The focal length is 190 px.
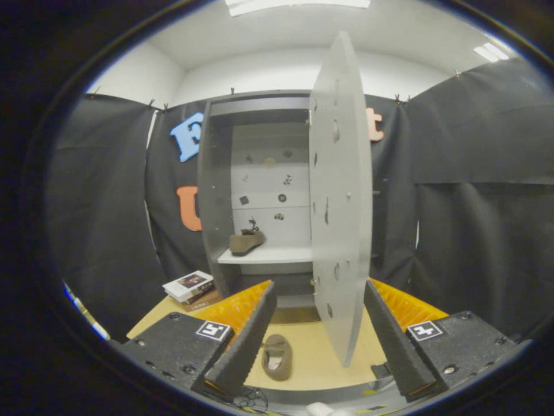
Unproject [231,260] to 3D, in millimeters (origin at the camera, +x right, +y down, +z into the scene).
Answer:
(-63, 79, 239)

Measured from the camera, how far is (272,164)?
0.321 meters

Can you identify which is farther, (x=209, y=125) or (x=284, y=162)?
(x=284, y=162)

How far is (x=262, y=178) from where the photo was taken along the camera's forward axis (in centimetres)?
32.5

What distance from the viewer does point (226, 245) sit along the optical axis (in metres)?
0.281

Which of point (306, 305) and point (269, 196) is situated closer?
point (306, 305)

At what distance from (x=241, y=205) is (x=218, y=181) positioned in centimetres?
7.4

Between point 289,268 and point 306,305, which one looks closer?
point 306,305

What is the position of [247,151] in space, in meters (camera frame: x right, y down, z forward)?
(-0.055, -0.112, 0.316)

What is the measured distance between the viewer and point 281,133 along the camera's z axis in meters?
0.306

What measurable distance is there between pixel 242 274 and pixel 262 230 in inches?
4.10

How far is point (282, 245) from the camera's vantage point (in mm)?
296

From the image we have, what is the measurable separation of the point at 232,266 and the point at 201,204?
0.135 meters

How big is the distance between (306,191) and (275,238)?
0.357 ft

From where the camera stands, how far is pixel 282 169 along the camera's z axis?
322 millimetres

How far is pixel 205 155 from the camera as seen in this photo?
22.4 cm

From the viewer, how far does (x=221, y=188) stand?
11.22 inches

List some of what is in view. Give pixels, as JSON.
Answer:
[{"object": "table", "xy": [312, 352]}, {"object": "open cabinet door", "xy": [341, 196]}]
